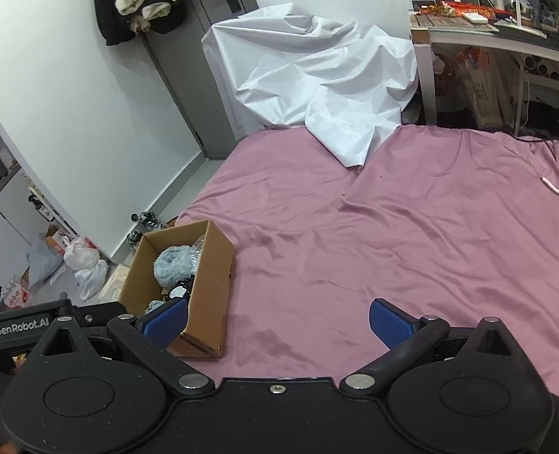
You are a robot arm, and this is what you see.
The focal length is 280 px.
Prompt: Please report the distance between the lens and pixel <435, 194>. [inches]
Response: About 16.0 inches

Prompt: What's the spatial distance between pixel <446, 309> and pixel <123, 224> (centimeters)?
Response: About 150.8 centimeters

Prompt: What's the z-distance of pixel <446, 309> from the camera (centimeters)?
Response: About 28.0 centimeters

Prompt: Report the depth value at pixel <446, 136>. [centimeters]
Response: About 48.2 centimeters

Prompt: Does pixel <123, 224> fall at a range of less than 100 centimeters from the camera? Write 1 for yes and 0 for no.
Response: 0

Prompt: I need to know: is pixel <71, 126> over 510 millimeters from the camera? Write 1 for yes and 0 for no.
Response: 1

